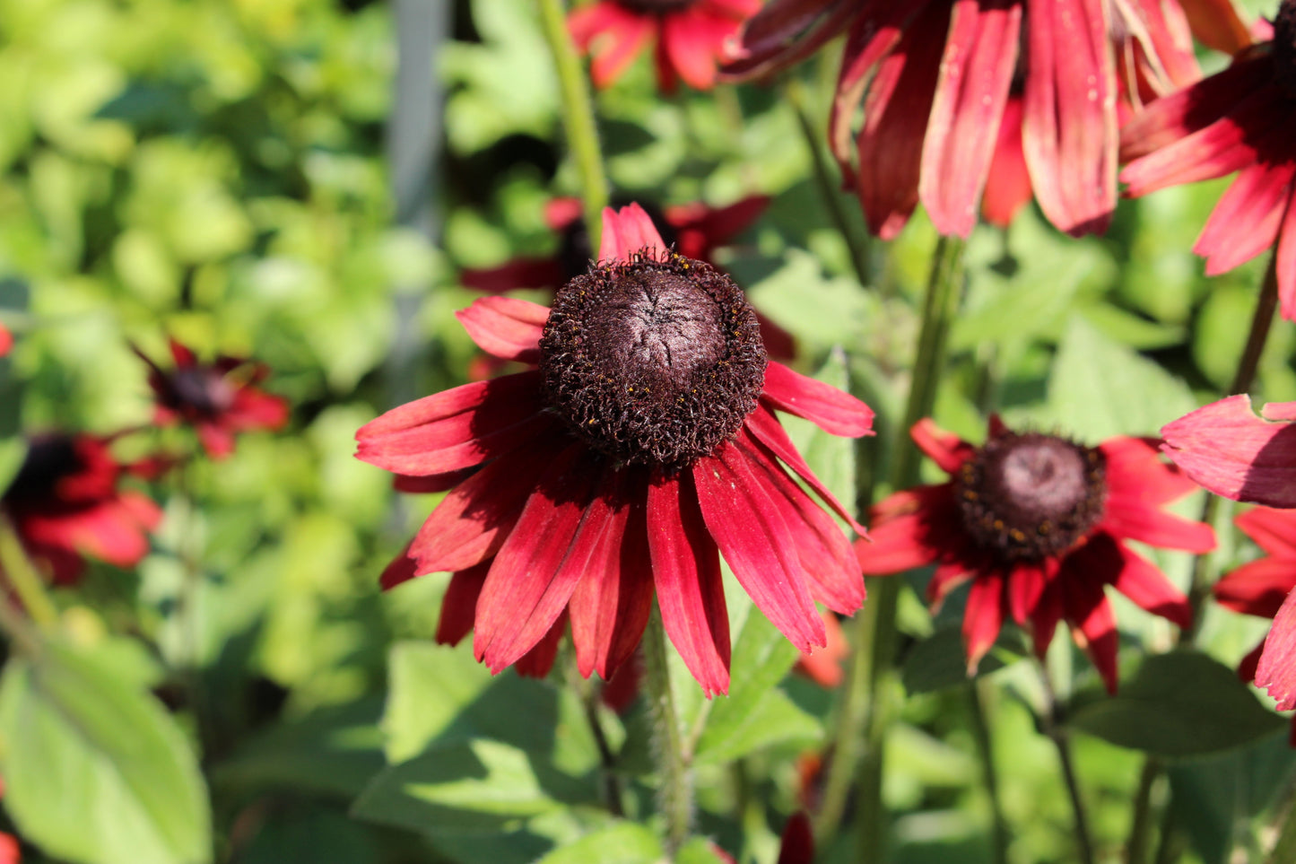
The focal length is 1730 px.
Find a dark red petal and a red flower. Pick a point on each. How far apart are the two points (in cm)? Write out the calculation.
Dark red petal: pixel (538, 561), depth ~ 17.0 cm
Red flower: pixel (621, 470), depth ~ 17.7 cm
Gap across the image ~ 1.2 cm
Depth gap = 17.7 - 17.0 = 0.7 cm
Straight-line distance = sqrt(gap across the image**2 + depth gap**2) = sqrt(1.2**2 + 0.7**2) = 1.4 cm
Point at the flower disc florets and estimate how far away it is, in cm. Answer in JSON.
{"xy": [652, 358], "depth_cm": 16.8}
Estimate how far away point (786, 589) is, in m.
0.168
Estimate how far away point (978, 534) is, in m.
0.207
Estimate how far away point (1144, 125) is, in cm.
18.8
